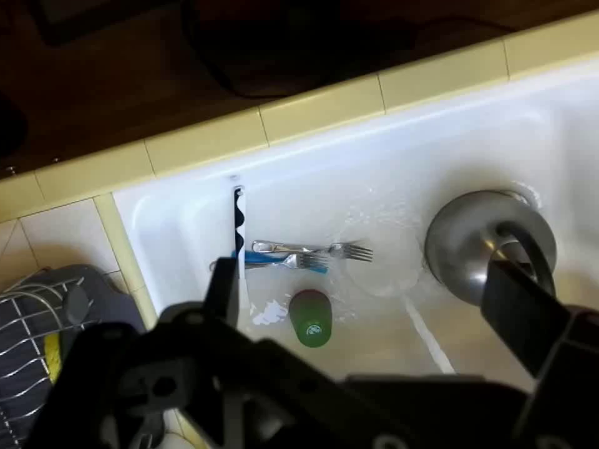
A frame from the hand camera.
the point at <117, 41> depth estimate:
56.0 inches
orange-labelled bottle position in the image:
not in frame
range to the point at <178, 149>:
23.6 inches
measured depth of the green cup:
29.2 inches
